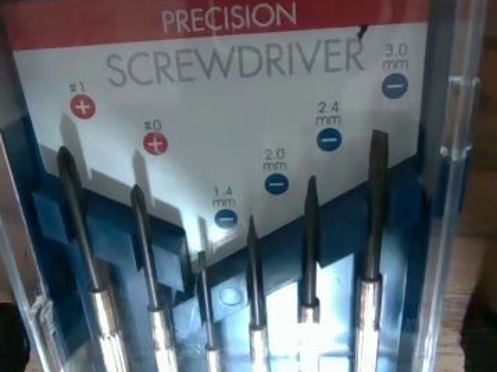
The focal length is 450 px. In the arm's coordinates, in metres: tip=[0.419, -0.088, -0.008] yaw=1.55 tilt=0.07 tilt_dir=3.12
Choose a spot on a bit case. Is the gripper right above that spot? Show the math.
Bit case: at (218, 108)
Spot straight below the gripper: (242, 334)
Offset right in the image: about -0.004 m
Offset up in the image: about 0.049 m
Image right, in the arm's axes = (cos(yaw), sin(yaw)) = (cos(1.55), sin(1.55)) = (0.021, 1.000)
Image up, in the arm's axes = (-sin(yaw), cos(yaw)) = (-1.000, 0.021)
Move = offset right * image right + offset up * image up = -0.004 * (0.021, 1.000) + 0.049 * (-1.000, 0.021) = (-0.049, -0.003) m
New position = tip + move = (0.419, -0.088) + (-0.049, -0.003) = (0.370, -0.091) m
Length of the move = sqrt((-0.049)^2 + (-0.003)^2) = 0.049 m
Lined up (within 0.02 m)? 0.049 >= 0.02, so no
